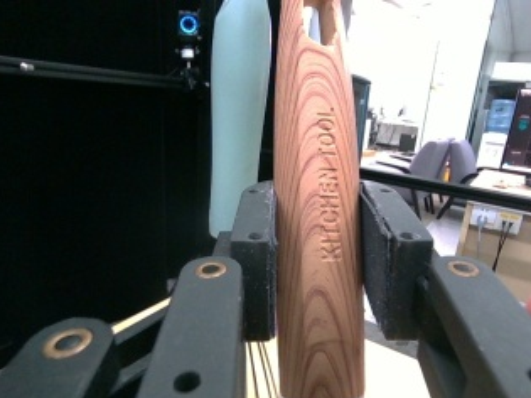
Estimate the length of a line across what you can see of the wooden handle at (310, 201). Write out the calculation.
True span ≈ 2.0 cm
Edges: (279, 202), (356, 200)
Span in pixels = sqrt((356 - 279)^2 + (202 - 200)^2) = 77 px
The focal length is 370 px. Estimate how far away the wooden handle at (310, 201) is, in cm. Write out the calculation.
Depth = focal length * true span / span in pixels = 370 * 2.0 / 77 = 9.6 cm
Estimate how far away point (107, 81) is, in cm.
108.6
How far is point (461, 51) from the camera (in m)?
4.273
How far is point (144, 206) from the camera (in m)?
1.348
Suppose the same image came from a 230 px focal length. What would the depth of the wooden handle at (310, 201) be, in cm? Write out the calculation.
Depth = focal length * true span / span in pixels = 230 * 2.0 / 77 = 6.0 cm
